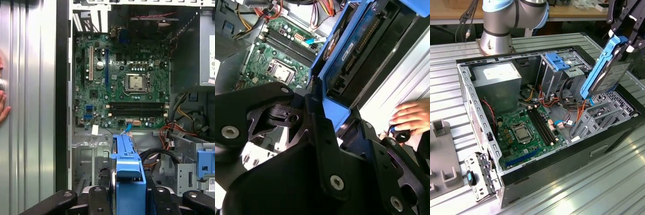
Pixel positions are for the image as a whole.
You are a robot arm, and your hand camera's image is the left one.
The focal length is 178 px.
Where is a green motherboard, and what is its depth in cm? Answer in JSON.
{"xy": [126, 85], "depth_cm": 45.2}
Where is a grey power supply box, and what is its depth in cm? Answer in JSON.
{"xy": [213, 49], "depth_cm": 32.2}
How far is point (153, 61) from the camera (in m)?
0.459
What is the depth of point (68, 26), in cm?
30.3
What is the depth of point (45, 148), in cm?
47.0
